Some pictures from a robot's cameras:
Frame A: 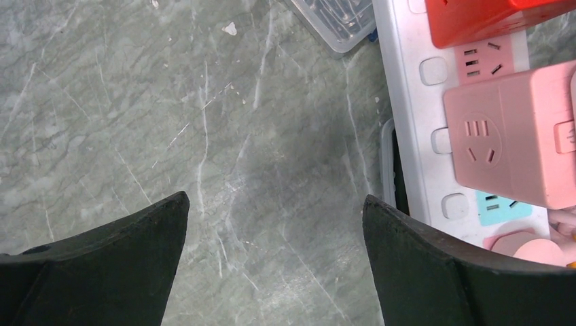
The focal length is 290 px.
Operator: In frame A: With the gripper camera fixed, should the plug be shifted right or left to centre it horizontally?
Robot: Left
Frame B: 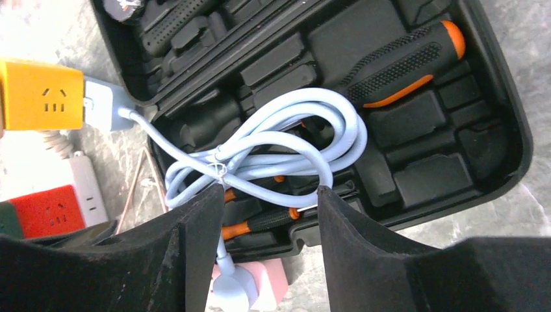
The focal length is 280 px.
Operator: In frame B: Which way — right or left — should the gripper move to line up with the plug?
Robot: Left
